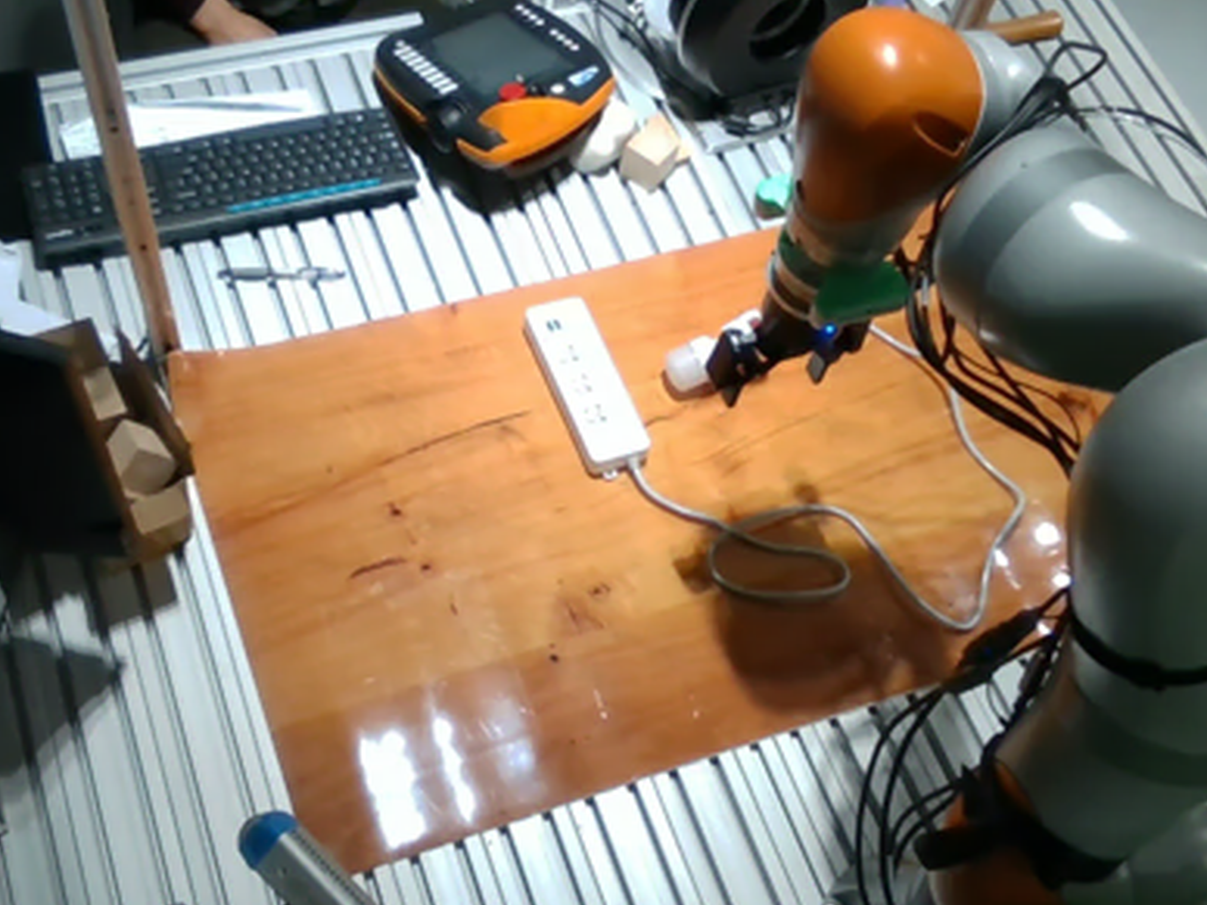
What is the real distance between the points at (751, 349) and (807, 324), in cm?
8.8
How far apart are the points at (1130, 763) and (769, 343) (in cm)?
52.1
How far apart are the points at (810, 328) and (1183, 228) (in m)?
0.41
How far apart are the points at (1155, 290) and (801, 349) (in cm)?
48.2
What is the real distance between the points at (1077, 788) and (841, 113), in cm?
47.7
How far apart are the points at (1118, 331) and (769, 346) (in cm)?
44.8
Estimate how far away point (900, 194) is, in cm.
101.1
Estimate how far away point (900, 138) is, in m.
0.96
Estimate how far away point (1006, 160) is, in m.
0.87
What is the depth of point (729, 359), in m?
1.24
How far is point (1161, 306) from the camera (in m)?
0.81
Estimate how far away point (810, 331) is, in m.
1.20
